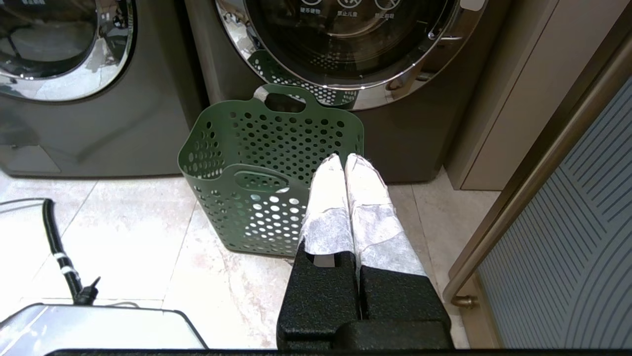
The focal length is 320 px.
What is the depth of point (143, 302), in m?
0.74
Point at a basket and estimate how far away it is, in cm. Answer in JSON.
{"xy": [255, 149], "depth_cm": 86.5}
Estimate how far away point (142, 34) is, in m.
0.69
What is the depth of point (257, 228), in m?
0.71
